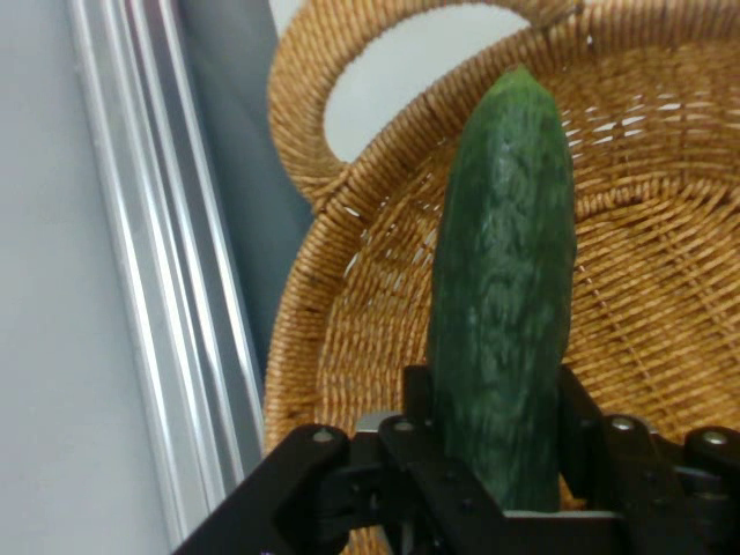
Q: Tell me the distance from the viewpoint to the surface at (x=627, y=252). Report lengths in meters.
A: 0.262
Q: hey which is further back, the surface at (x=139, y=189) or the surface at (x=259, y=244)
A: surface at (x=259, y=244)
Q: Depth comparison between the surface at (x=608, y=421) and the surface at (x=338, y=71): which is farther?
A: surface at (x=338, y=71)
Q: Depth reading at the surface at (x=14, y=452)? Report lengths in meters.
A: 0.425
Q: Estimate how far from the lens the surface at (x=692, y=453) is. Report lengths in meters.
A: 0.140
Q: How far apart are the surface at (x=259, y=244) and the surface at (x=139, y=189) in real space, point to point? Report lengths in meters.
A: 0.113
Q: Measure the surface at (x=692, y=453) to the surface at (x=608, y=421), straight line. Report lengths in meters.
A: 0.017
